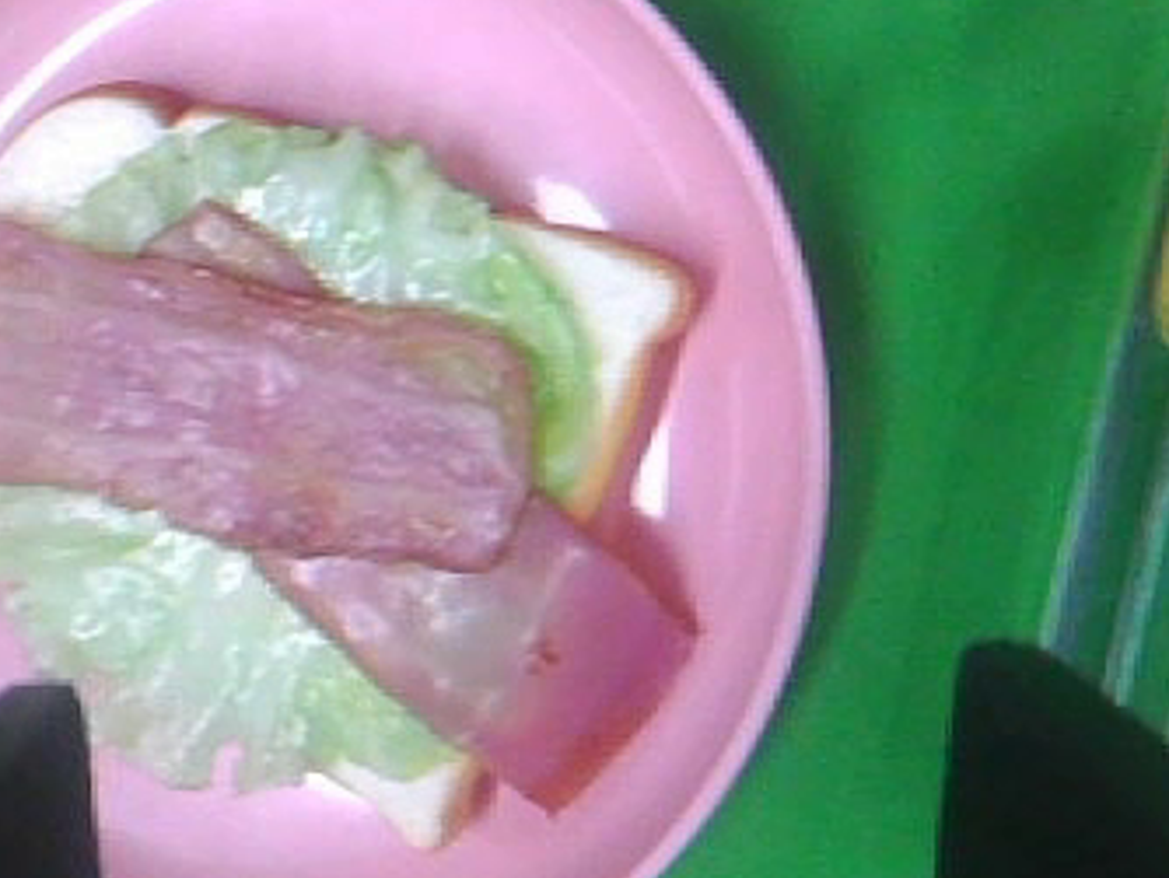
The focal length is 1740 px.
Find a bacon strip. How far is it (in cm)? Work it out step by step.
Pixel: (299, 425)
Opposite edges: (175, 519), (228, 276)
Size in pixels = sqrt((228 - 175)**2 + (519 - 276)**2) = 249 px
Actual size ~ 4.4 cm
Depth = focal length * actual size / size in pixels = 1740 * 4.4 / 249 = 30.7 cm
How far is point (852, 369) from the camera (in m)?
0.31
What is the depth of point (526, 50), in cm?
31.9
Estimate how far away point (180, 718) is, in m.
0.31
